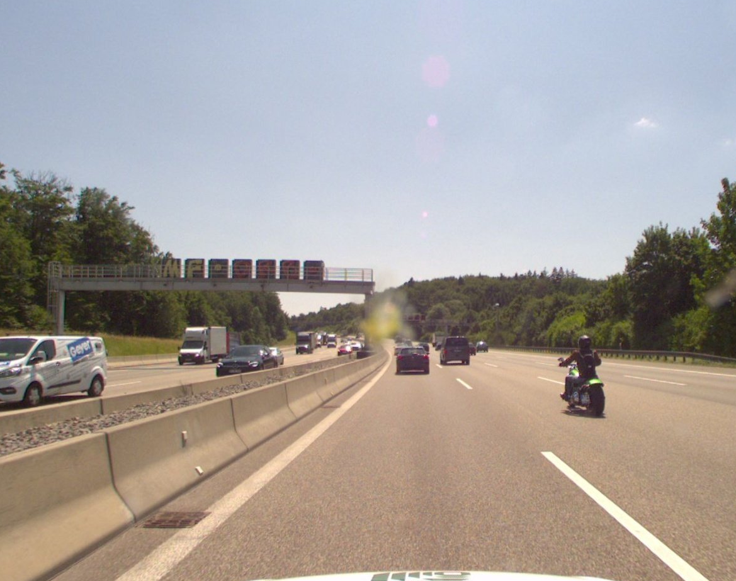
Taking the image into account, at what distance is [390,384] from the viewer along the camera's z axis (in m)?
22.9

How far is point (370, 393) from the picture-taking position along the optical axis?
61.7 ft

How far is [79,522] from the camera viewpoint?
462 cm

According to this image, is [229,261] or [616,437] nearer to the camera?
[616,437]

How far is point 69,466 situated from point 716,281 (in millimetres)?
48587

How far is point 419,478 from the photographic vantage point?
6803mm

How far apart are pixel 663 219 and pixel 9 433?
61.4m

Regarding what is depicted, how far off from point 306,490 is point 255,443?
3.03m

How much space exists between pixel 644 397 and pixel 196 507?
1317 centimetres

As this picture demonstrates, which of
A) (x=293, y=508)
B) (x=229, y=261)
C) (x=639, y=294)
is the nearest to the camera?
(x=293, y=508)

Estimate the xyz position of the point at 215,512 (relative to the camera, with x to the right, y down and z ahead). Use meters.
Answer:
(-1.39, 2.03, 5.63)

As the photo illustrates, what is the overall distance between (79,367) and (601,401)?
1542 cm

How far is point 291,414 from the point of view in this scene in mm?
12054

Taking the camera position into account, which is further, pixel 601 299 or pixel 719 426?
pixel 601 299

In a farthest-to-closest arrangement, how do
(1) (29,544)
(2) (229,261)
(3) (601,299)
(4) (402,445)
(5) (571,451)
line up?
(3) (601,299) > (2) (229,261) > (4) (402,445) > (5) (571,451) > (1) (29,544)

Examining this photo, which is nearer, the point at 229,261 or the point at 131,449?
the point at 131,449

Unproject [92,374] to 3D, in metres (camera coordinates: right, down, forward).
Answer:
(-8.60, 2.68, 19.87)

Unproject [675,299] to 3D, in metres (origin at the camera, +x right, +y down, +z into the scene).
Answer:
(29.23, 0.82, 55.79)

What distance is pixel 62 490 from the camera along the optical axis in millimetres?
4614

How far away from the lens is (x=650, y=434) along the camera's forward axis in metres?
9.35

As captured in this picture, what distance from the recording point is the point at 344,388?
790 inches

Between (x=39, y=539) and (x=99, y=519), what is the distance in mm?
737

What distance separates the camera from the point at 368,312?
4781cm
